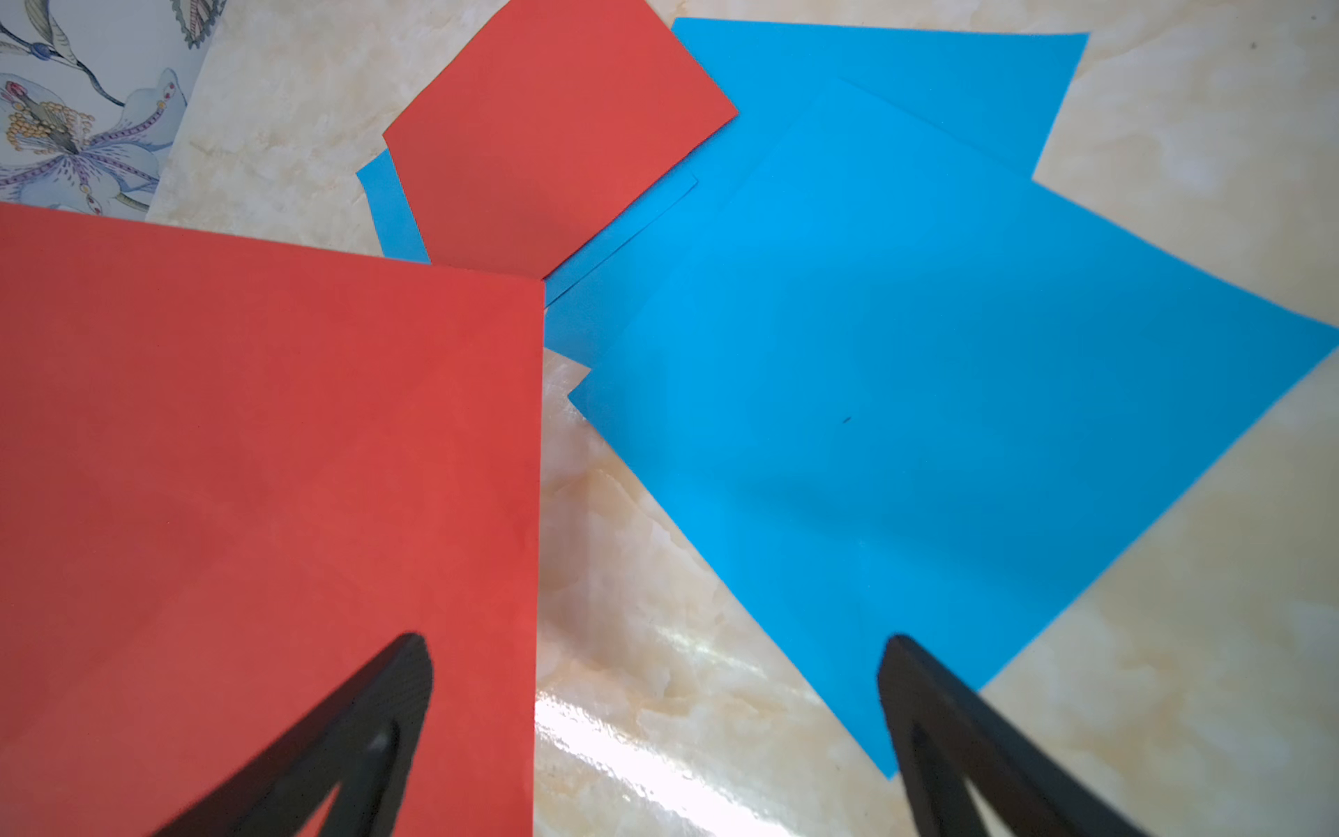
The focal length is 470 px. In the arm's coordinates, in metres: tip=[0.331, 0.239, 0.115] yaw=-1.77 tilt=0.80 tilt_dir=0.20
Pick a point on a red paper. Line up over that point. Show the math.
Red paper: at (272, 413)
Where the gripper would land: (753, 609)
Gap right in the picture ≈ -0.121 m
Gap up in the picture ≈ 0.057 m
Picture right, in the arm's axes = (cos(yaw), sin(yaw)) = (cos(-1.77), sin(-1.77)) = (-0.198, -0.980)
Picture up, in the arm's axes = (-sin(yaw), cos(yaw)) = (0.980, -0.198)
Move = gap right · picture right + gap up · picture up = -0.121 · (-0.198, -0.980) + 0.057 · (0.980, -0.198) = (0.080, 0.107) m
New position = tip + move = (0.331, 0.239) + (0.080, 0.107) = (0.411, 0.346) m
Length of the move = √(0.080² + 0.107²) = 0.134 m
Lined up to begin with (within 0.02 m)? 0.134 ≥ 0.02, so no
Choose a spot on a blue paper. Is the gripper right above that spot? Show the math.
Blue paper: at (923, 385)
Where the gripper would land: (753, 609)
Gap right in the picture ≈ 0.069 m
Gap up in the picture ≈ 0.078 m
Picture right, in the arm's axes = (cos(yaw), sin(yaw)) = (cos(-1.77), sin(-1.77)) = (-0.198, -0.980)
Picture up, in the arm's axes = (-sin(yaw), cos(yaw)) = (0.980, -0.198)
Move = gap right · picture right + gap up · picture up = 0.069 · (-0.198, -0.980) + 0.078 · (0.980, -0.198) = (0.063, -0.083) m
New position = tip + move = (0.331, 0.239) + (0.063, -0.083) = (0.394, 0.156) m
Length of the move = √(0.063² + (-0.083)²) = 0.104 m
Lined up (within 0.02 m)? 0.104 ≥ 0.02, so no
